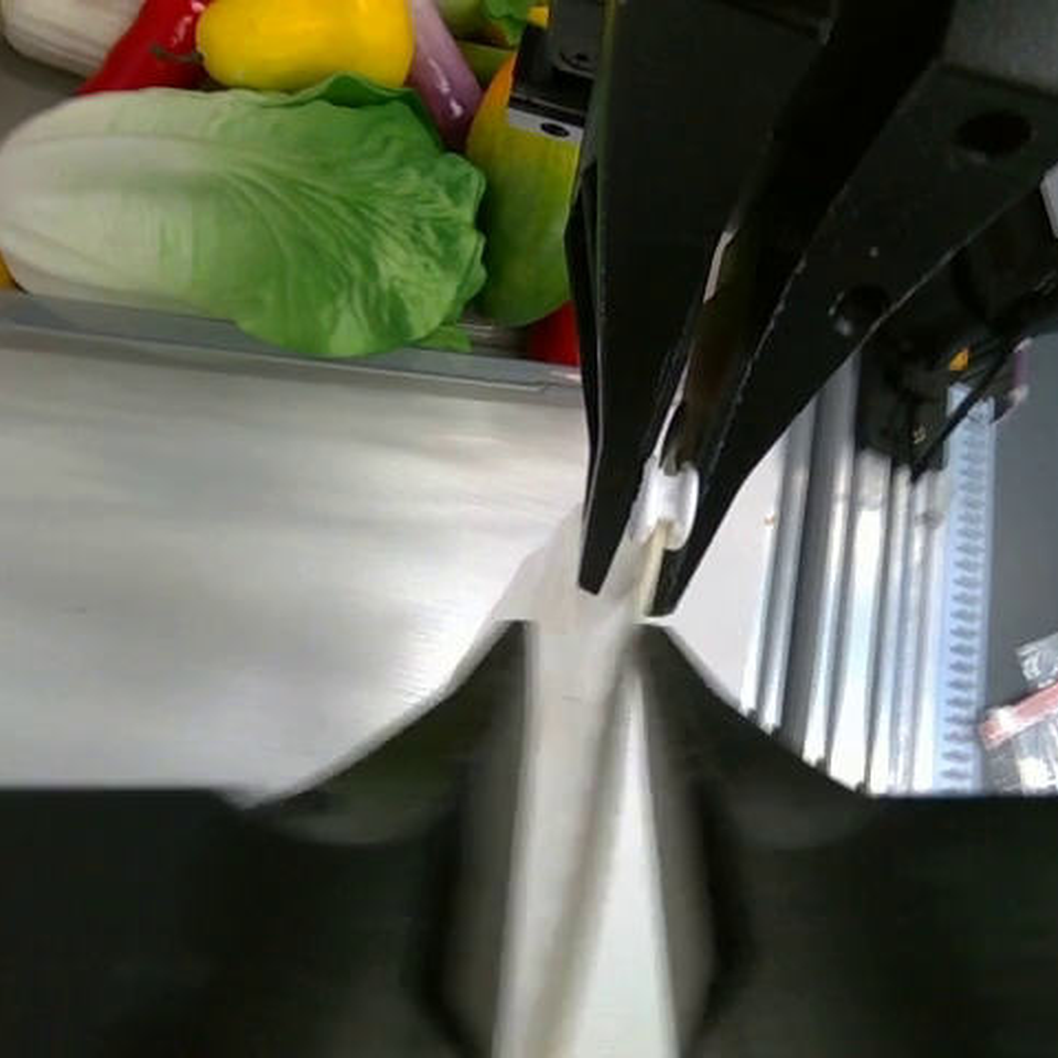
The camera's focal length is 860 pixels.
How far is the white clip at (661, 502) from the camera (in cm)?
15.1
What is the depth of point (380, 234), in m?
0.314
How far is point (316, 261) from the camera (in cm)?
30.4
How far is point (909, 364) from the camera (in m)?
0.552
